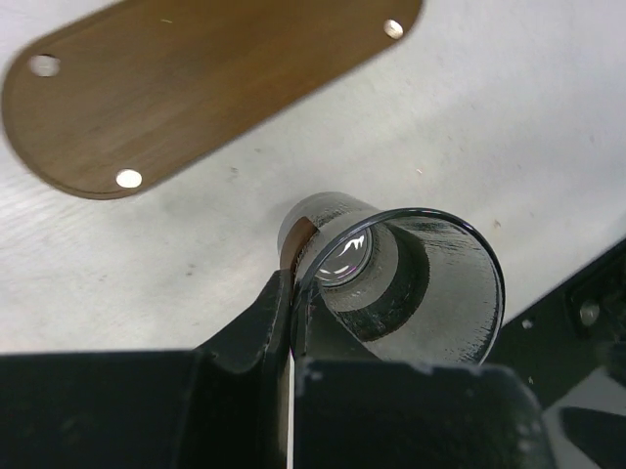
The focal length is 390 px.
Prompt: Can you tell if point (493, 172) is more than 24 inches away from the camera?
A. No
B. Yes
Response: A

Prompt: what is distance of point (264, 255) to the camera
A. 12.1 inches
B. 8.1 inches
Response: A

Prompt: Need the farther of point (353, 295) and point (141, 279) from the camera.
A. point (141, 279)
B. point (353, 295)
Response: A

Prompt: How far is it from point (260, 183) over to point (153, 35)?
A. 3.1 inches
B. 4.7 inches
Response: B

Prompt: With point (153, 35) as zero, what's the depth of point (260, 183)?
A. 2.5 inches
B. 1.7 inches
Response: A

